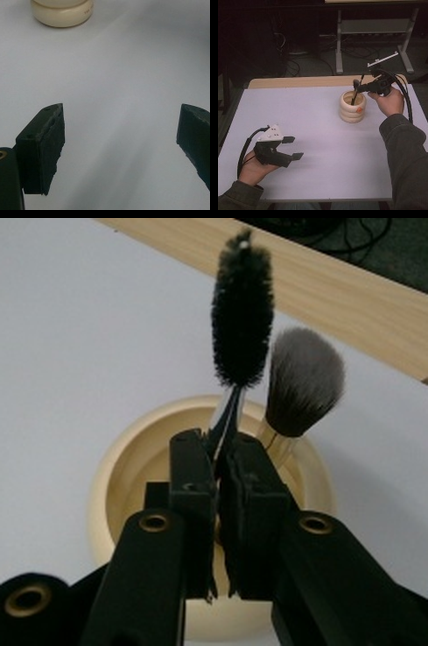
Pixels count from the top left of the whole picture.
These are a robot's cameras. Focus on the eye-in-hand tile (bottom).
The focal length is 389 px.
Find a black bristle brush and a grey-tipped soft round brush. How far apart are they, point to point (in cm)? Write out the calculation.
Black bristle brush: at (241, 306), depth ≈ 8.0 cm
Grey-tipped soft round brush: at (303, 381), depth ≈ 11.1 cm
Gap in the image plane ≈ 2.6 cm
Depth gap = 11.1 − 8.0 = 3.1 cm
Total distance = √(gap in the image plane² + depth gap²) = √(2.6² + 3.1²) = 4.0 cm
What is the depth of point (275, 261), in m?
0.369
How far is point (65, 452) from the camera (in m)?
0.293
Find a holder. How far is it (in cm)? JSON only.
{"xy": [124, 477], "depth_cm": 17.4}
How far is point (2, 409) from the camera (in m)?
0.327
